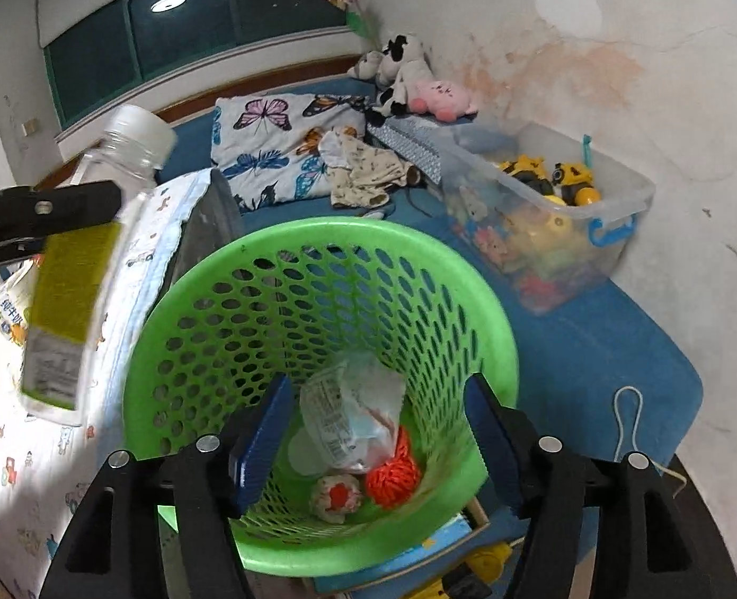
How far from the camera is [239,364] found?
0.31m

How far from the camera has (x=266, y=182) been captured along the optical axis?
1.02m

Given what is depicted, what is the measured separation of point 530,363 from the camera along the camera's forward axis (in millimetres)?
482

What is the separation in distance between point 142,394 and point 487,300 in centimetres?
24.5

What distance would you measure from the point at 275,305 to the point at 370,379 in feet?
0.42

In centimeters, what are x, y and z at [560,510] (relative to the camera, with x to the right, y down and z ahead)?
(4.0, 4.4, 4.9)

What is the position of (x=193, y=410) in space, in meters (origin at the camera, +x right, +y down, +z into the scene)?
(-0.148, 0.093, 0.237)

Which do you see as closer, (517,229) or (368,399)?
(368,399)

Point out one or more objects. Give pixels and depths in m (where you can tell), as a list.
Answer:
- clear toy bin (551, 213)
- basket (323, 239): 0.290 m
- crumpled clear plastic wrapper (355, 414)
- orange ball (394, 475): 0.296 m
- blue mat (614, 345): 0.468 m

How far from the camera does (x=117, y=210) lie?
10.5cm

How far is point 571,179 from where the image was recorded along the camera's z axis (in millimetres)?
519

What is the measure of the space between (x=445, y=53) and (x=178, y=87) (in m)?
1.51

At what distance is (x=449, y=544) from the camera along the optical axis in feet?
0.91

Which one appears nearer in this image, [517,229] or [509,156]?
[517,229]

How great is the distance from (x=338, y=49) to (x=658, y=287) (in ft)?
6.49

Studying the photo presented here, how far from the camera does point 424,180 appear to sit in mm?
969

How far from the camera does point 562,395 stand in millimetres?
428

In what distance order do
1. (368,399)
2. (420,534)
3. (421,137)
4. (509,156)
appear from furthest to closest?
(421,137) > (509,156) > (368,399) > (420,534)
